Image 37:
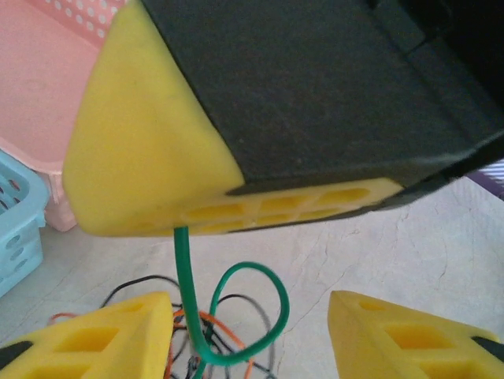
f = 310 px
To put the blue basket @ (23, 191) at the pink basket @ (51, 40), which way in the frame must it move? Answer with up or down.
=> up
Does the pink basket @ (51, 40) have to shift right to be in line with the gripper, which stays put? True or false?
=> true
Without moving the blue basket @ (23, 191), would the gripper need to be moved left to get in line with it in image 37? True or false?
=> true
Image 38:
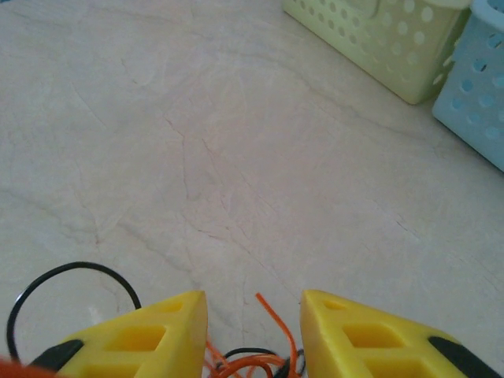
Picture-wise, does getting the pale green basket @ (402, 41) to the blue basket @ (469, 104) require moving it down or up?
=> down
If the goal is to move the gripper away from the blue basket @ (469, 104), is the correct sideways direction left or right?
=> left
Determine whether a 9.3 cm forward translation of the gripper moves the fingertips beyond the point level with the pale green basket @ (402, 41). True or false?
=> false
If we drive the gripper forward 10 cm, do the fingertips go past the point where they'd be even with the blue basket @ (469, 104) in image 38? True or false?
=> false
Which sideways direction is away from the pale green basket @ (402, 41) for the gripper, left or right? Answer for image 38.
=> left
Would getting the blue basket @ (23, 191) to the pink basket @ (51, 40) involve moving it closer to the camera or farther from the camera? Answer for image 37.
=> farther
